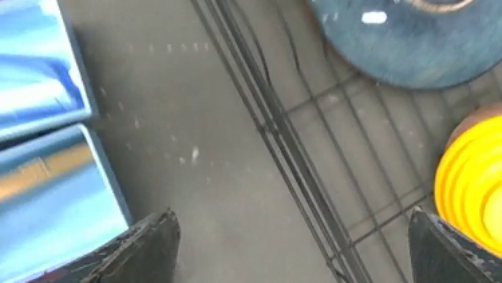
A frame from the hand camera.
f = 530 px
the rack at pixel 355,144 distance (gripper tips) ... 29.6 cm
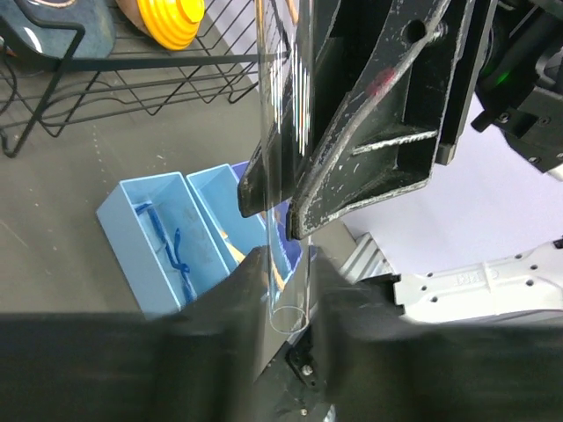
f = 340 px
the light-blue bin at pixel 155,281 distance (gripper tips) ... 22.9 cm
